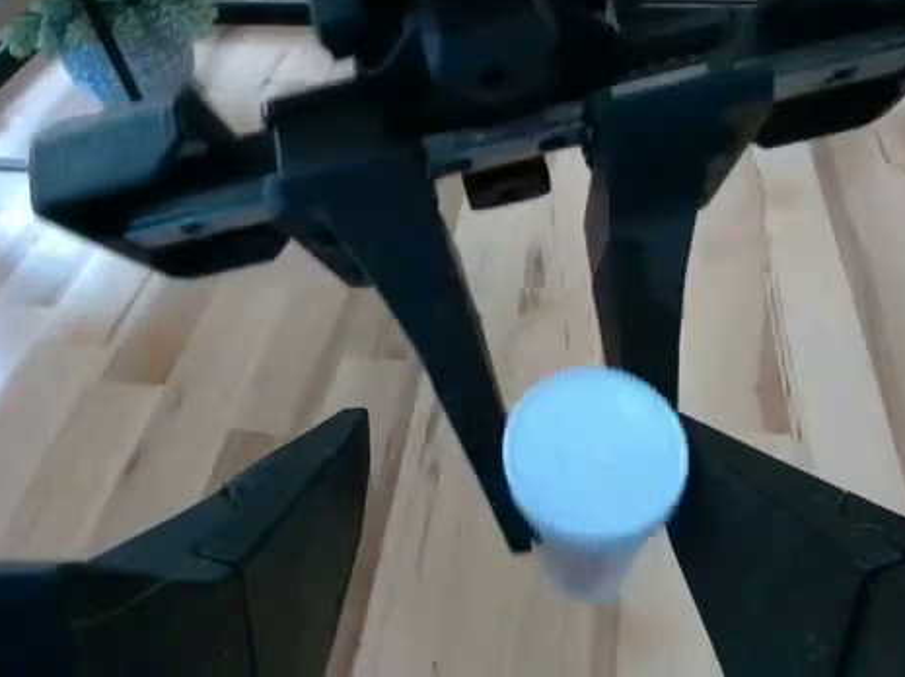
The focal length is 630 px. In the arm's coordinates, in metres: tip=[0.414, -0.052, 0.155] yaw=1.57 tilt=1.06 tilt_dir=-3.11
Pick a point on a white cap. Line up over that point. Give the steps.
White cap: pixel (592, 432)
Spot straight below the gripper: (524, 442)
Gap right in the picture: about 0.009 m
Gap up in the picture: about -0.009 m
Picture right, in the arm's axes = (cos(yaw), sin(yaw)) = (cos(1.57), sin(1.57)) = (0.001, 1.000)
Picture up, in the arm's axes = (-sin(yaw), cos(yaw)) = (-1.000, 0.001)
Move = gap right * picture right + gap up * picture up = 0.009 * (0.001, 1.000) + (-0.009) * (-1.000, 0.001) = (0.009, 0.009) m
Goal = tip + move = (0.414, -0.052) + (0.009, 0.009) = (0.423, -0.043) m
Length of the move = sqrt(0.009^2 + 0.009^2) = 0.013 m
Lined up before moving (within 0.02 m)? 0.013 < 0.02, so yes
